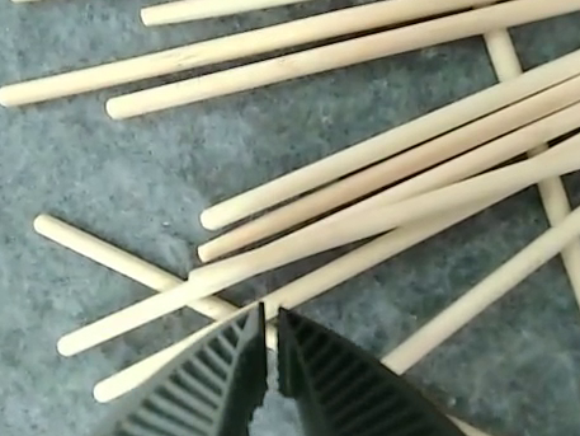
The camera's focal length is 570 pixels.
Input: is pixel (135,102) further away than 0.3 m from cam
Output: Nope
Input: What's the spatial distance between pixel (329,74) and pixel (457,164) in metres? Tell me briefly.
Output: The 3D distance between pixel (329,74) and pixel (457,164) comes to 0.04 m.
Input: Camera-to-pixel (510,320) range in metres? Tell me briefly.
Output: In camera coordinates, pixel (510,320) has a depth of 0.15 m.
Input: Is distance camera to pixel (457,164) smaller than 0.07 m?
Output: Nope
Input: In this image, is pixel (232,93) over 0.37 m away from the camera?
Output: Nope
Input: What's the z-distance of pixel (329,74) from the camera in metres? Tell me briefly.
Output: The camera sees pixel (329,74) at a depth of 0.15 m.
